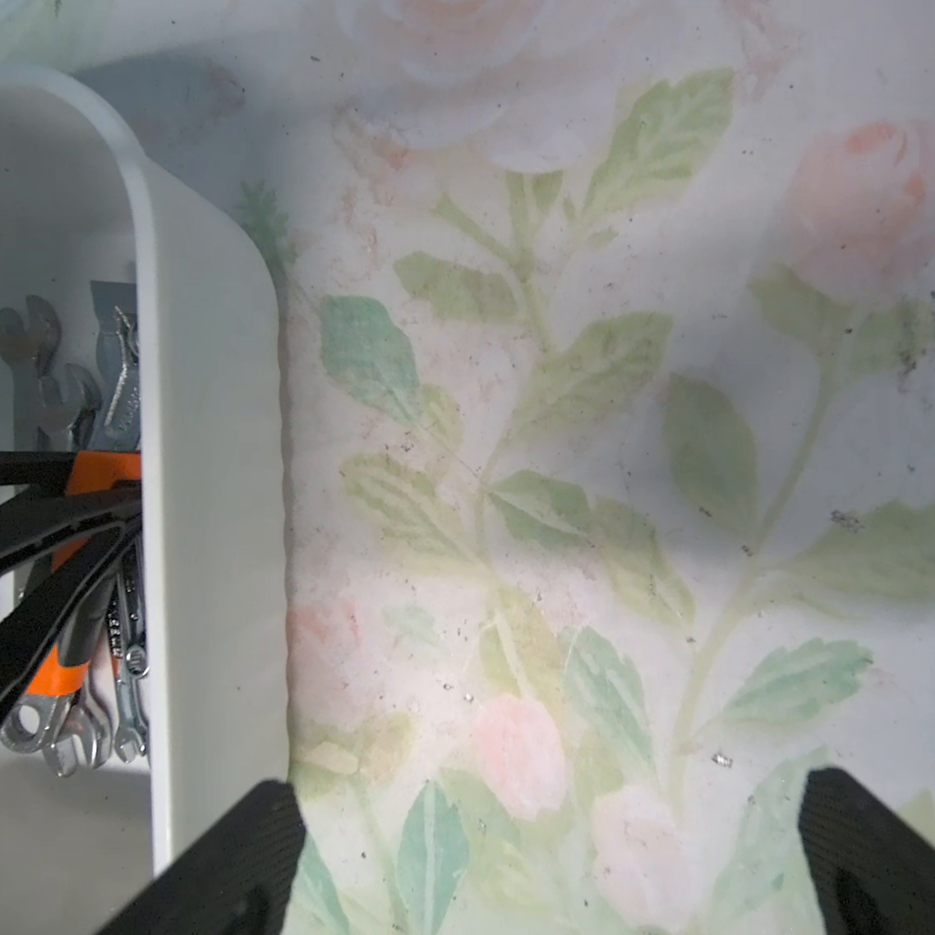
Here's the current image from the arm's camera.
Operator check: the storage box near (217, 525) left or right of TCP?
Left.
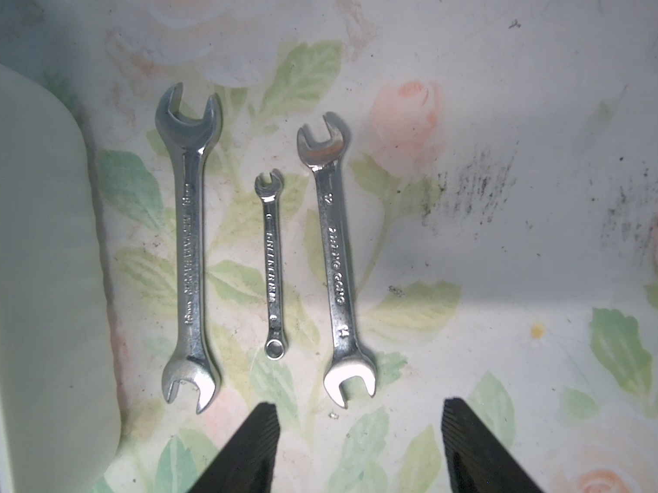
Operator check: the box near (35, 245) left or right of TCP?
Left.
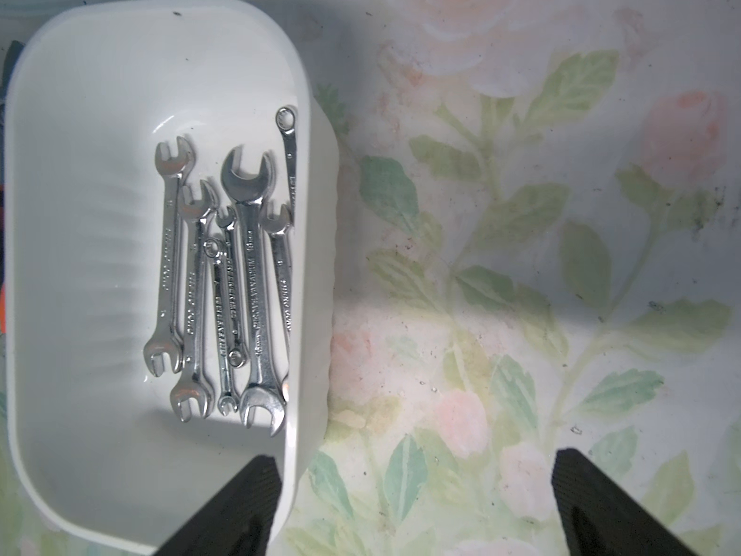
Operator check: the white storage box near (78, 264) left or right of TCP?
Left.
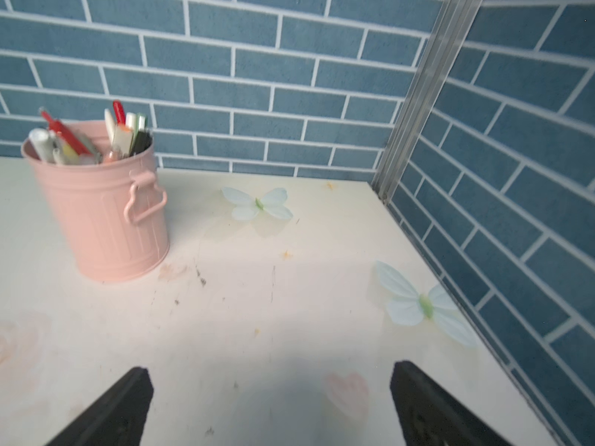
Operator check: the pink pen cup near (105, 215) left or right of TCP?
Left.
